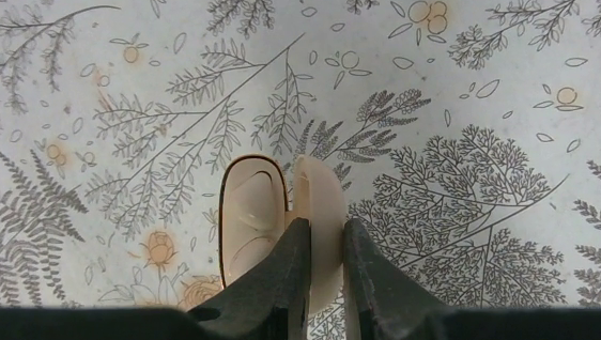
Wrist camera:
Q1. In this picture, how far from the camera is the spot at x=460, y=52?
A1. 19.7 centimeters from the camera.

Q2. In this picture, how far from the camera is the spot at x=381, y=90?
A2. 21.1 centimeters from the camera.

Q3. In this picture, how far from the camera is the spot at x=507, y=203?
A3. 20.4 centimeters from the camera.

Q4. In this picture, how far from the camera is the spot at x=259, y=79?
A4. 22.8 centimeters from the camera.

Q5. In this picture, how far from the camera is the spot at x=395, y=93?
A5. 20.9 centimeters from the camera.

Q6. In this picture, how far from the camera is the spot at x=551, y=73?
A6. 18.8 centimeters from the camera.

